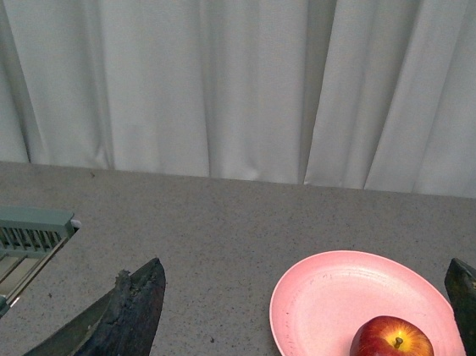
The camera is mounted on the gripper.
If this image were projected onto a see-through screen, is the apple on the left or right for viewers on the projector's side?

Right.

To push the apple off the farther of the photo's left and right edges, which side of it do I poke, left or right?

Right.

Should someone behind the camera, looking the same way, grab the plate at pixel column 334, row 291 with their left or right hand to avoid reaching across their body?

Right.

